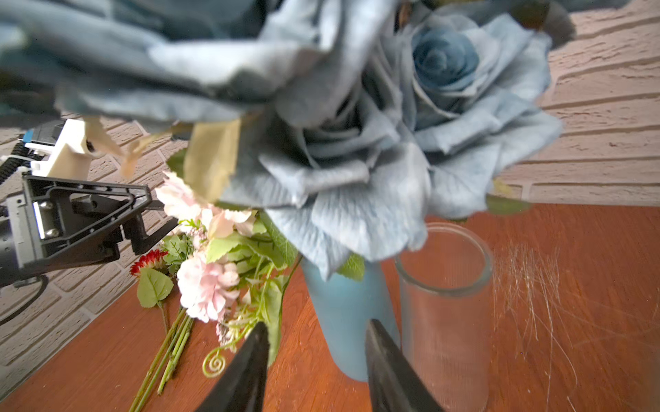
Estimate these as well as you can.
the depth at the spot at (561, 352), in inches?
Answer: 10.4 in.
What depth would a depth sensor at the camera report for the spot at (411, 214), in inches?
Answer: 3.0 in.
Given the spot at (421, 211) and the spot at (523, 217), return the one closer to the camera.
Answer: The spot at (421, 211).
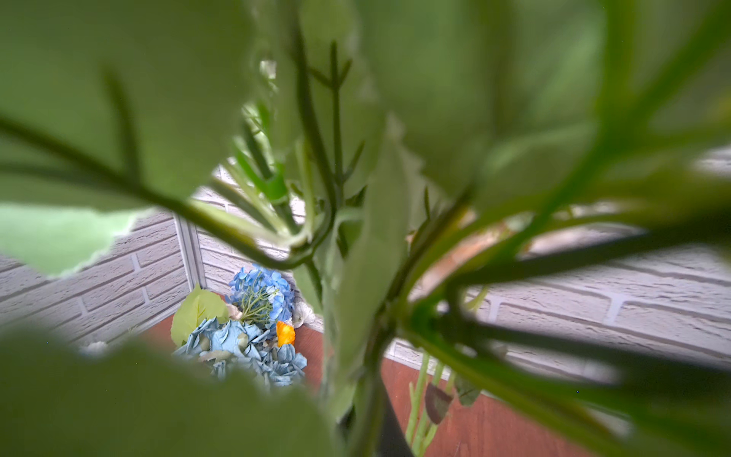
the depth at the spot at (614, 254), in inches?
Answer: 2.5 in.
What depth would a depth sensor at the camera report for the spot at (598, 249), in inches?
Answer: 2.6 in.
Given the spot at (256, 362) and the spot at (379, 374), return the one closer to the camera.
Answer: The spot at (379, 374).
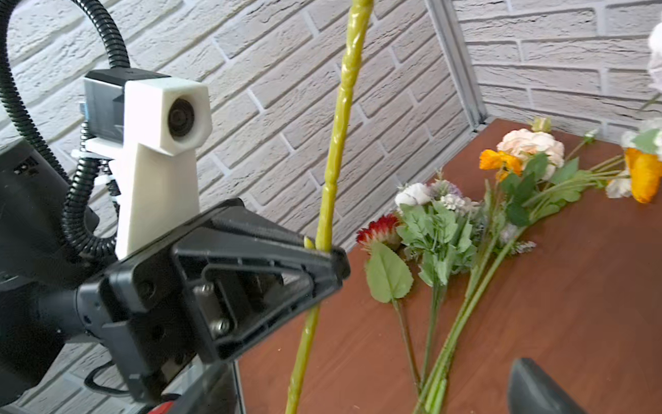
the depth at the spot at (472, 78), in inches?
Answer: 29.1 in.
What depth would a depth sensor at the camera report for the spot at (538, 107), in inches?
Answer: 24.9 in.
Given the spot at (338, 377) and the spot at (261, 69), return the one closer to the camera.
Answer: The spot at (338, 377).
